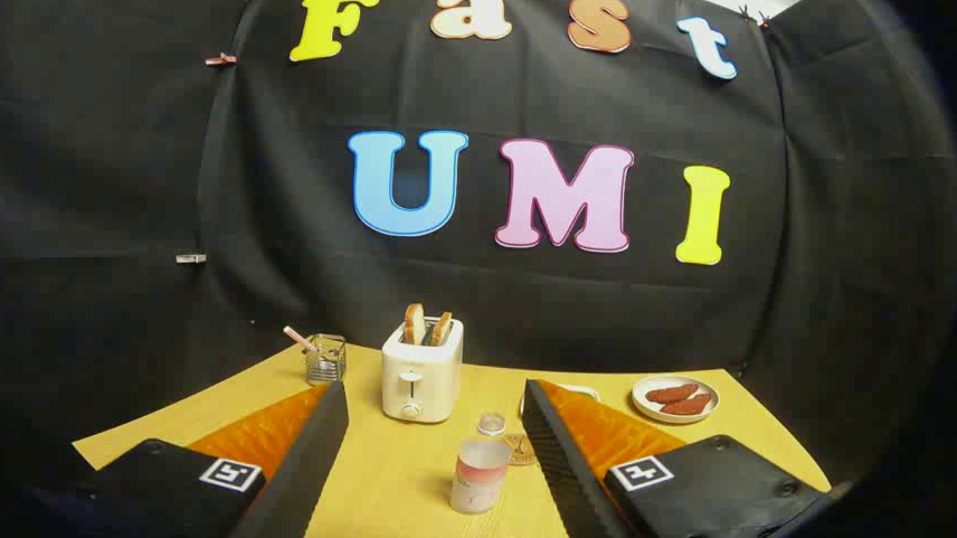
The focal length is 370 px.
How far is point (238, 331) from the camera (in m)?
0.956
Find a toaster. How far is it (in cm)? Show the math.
Pixel: (422, 369)
Edge pixels: (382, 370), (460, 370)
Apparent span = 460 − 382 = 78 px
True span ≈ 12.3 cm
Distance from the camera = focal length × true span / apparent span = 370 × 12.3 / 78 = 58.3 cm
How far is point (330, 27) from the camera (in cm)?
96.5
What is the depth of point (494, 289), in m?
0.906
